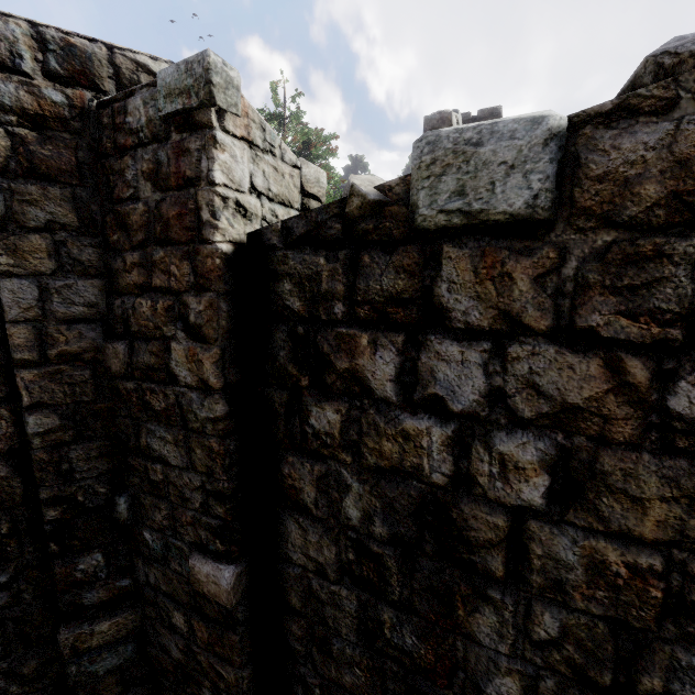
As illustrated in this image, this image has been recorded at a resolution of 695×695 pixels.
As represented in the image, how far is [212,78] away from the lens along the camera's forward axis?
2.07m

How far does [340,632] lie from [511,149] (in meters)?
3.32

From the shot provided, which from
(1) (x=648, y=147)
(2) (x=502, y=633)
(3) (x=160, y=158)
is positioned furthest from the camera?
(3) (x=160, y=158)

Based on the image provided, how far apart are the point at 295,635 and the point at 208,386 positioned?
2188mm

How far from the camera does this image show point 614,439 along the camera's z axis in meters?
1.65

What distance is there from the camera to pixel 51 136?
247cm

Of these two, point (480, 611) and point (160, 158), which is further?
point (160, 158)

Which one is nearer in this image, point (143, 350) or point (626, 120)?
point (626, 120)

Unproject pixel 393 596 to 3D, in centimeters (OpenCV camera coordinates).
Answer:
(31, 167, 237)

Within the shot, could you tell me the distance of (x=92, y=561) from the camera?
122 inches

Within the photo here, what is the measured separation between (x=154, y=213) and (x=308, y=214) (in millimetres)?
1109

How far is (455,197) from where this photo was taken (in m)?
1.74

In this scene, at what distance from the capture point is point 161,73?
86.7 inches

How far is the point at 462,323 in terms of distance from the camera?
1.88 metres

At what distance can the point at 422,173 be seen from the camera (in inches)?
70.5

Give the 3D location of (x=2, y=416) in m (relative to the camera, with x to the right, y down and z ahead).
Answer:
(-2.77, 0.55, 2.84)

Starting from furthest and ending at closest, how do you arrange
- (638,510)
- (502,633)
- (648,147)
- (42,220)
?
(42,220)
(502,633)
(638,510)
(648,147)

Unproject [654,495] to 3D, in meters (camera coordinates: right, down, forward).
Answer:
(1.41, 0.68, 1.62)

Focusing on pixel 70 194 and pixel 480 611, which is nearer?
pixel 480 611

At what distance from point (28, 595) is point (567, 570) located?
171 inches

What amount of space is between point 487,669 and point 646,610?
3.29ft

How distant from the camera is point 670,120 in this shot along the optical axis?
1416 mm

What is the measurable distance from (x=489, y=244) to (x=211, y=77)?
1.87 metres
